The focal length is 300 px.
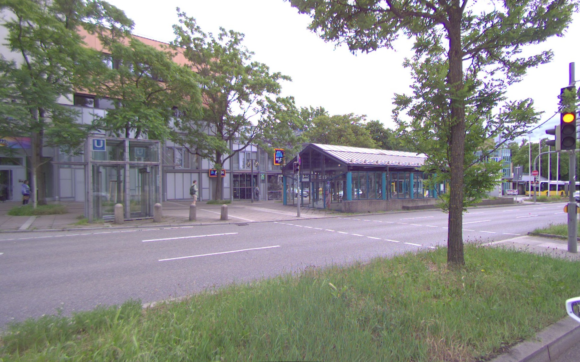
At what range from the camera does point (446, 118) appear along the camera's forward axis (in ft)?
14.5

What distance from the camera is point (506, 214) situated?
648 inches

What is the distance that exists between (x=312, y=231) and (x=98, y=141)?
9.60 meters

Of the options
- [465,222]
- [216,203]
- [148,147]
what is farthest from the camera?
[216,203]

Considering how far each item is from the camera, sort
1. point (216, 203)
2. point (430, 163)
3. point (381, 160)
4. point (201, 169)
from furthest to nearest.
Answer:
point (201, 169) > point (216, 203) > point (381, 160) > point (430, 163)

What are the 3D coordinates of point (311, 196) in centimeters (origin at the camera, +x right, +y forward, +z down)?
(139, 2155, 93)

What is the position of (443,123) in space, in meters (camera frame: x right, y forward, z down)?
(2.16, 4.26, -0.82)

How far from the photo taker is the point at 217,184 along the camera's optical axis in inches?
1014

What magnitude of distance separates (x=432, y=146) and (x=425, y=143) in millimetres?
170

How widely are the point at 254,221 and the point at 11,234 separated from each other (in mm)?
8436

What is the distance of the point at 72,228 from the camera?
1097 centimetres

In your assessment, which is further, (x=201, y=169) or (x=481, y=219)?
(x=201, y=169)

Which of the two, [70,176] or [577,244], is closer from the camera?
[577,244]

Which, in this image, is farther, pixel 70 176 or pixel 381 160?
pixel 70 176

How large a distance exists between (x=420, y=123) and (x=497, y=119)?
1168 millimetres

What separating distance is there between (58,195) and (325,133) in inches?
1031

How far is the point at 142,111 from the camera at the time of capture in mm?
15128

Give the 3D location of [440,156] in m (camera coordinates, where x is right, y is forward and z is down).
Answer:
(2.45, 4.91, -0.42)

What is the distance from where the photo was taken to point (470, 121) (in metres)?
5.04

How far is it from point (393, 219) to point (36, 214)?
54.6 feet

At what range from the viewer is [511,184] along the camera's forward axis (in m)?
64.4

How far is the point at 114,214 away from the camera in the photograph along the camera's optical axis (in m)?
12.2

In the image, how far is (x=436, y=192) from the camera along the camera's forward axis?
4669mm
